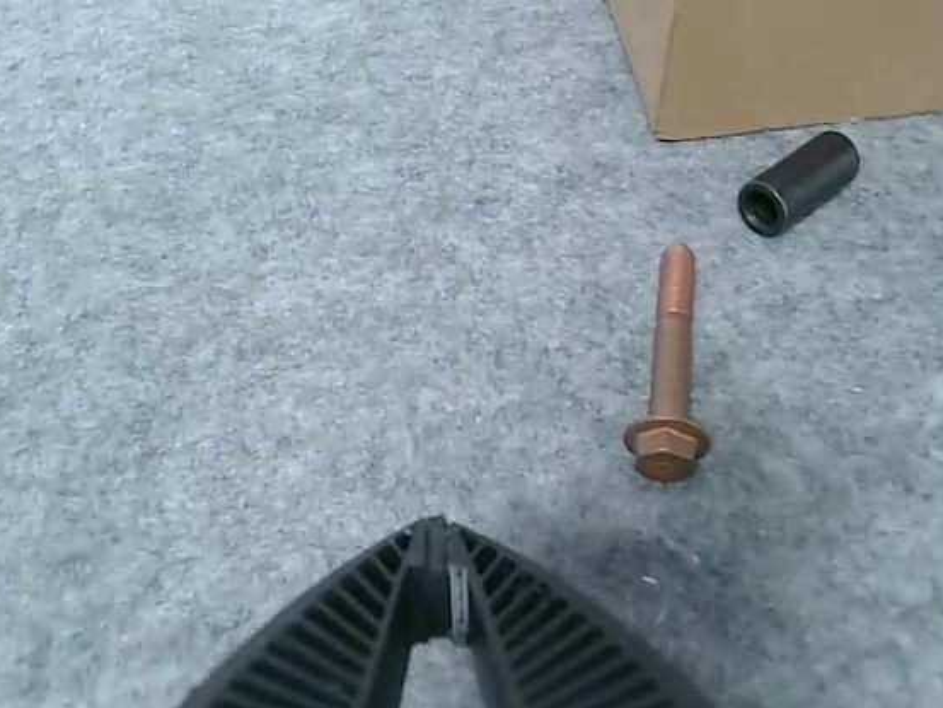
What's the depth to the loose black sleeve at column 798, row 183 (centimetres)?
22 cm
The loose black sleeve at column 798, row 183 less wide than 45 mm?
yes
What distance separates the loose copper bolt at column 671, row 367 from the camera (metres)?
0.20 m
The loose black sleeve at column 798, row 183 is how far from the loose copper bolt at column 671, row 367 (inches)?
3 in
